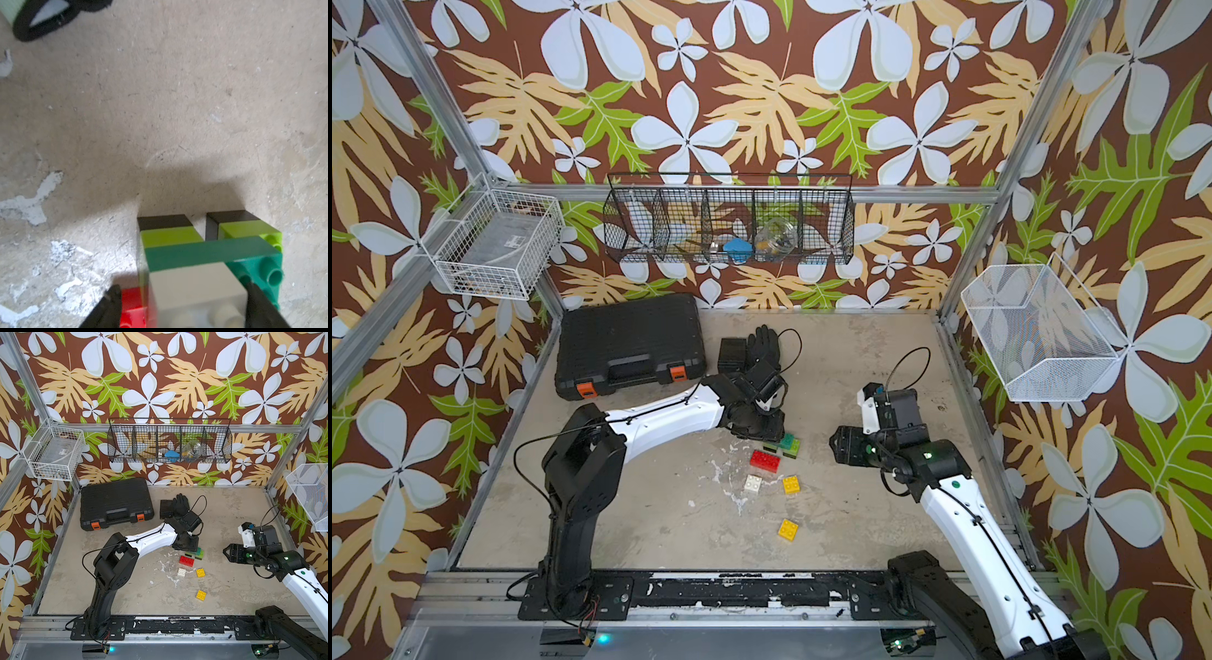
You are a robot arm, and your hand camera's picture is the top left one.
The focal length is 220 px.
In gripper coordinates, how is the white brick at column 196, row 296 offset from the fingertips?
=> right: 0.4 cm, up: 1.9 cm, back: 1.3 cm
